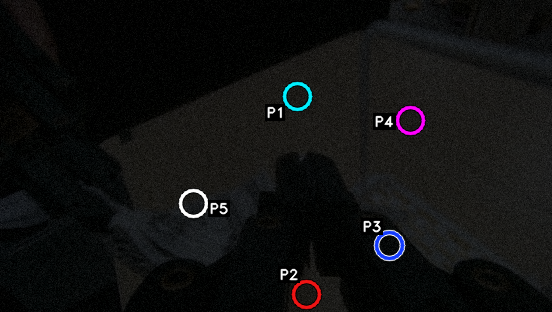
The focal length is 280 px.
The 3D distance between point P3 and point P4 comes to 379 mm.
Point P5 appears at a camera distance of 340 mm.
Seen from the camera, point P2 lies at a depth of 250 mm.
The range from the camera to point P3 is 61 mm.
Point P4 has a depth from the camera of 394 mm.
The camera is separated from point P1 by 482 mm.
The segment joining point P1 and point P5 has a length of 252 mm.
